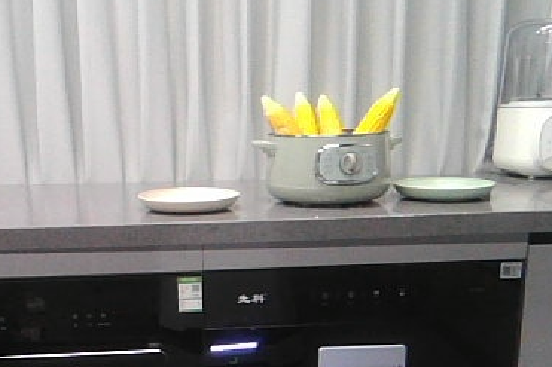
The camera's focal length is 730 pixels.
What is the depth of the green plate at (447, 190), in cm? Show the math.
Actual span ≈ 17.6 cm
Opposite edges: (396, 190), (491, 190)
Span in the image = 491 − 396 = 95 px
Depth = focal length × actual span / span in the image = 730 × 17.6 / 95 = 135.2 cm
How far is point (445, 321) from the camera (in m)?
1.360
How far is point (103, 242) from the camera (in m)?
1.271
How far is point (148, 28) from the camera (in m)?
1.764
